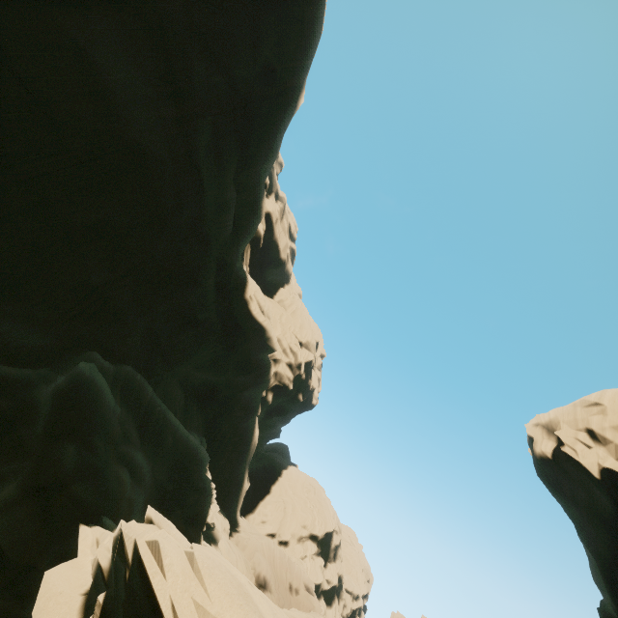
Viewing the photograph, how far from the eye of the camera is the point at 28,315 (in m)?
12.8

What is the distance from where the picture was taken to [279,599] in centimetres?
2605

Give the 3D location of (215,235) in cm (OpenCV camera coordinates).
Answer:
(-633, -502, 2100)

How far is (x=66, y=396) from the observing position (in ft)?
36.0

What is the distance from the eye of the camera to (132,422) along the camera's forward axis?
1519 centimetres

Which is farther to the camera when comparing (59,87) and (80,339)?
(80,339)

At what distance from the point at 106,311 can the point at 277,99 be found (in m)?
16.3

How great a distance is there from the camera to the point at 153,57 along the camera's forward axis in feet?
41.9

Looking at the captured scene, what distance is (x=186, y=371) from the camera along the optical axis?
85.8 ft

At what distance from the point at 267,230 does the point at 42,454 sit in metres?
42.1

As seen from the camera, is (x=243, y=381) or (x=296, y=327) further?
(x=296, y=327)

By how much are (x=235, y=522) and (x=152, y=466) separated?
20524mm

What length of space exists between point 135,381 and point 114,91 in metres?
13.7

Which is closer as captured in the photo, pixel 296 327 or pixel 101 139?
pixel 101 139

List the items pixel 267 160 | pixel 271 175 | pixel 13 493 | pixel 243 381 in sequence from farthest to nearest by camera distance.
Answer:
pixel 271 175 > pixel 243 381 > pixel 267 160 > pixel 13 493

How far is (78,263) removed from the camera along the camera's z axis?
14570 mm

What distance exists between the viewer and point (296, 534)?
3916cm

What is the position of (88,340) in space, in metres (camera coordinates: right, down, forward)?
(-11.21, 1.59, 15.70)

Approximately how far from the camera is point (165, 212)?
1791 centimetres

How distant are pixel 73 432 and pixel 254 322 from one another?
1812 centimetres

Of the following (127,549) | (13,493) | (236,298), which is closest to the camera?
(127,549)

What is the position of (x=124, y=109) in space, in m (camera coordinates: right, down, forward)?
(-8.46, -9.12, 14.13)

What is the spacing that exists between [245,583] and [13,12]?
18146 millimetres
